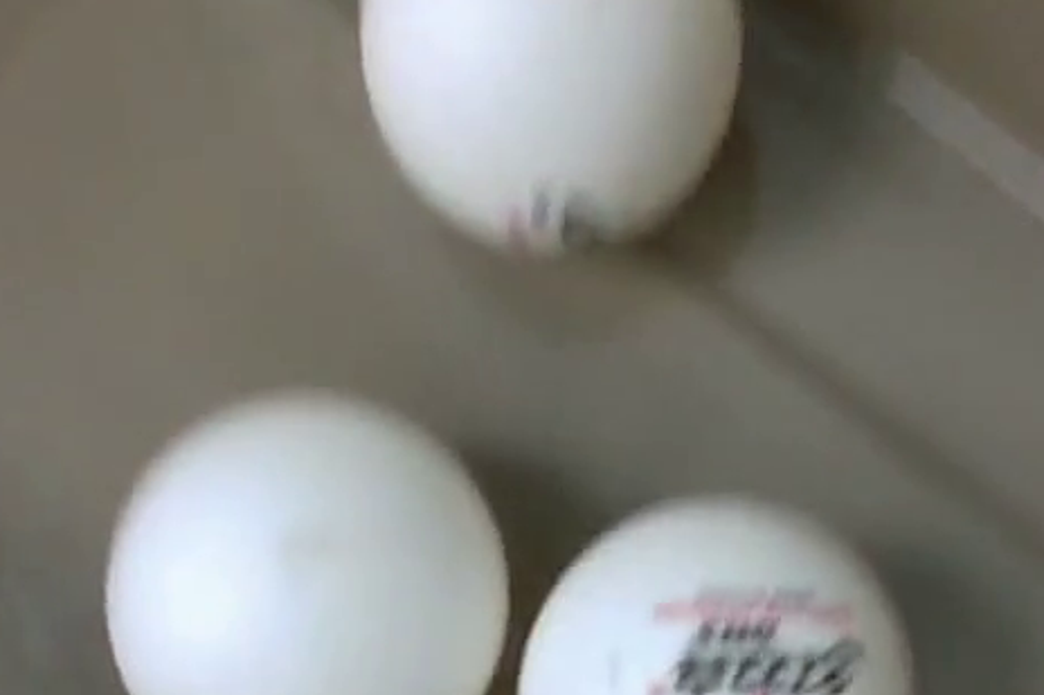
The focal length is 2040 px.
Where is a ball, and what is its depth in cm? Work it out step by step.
Position in the image: (304, 554)
Opposite edges: (106, 597), (505, 597)
Apparent size = 505 − 106 = 399 px
Physical size ≈ 3.8 cm
Depth = focal length × physical size ÷ apparent size = 2040 × 3.8 ÷ 399 = 19.4 cm
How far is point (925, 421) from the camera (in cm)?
22.8
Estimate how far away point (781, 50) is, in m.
0.23
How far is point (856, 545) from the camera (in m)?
0.23
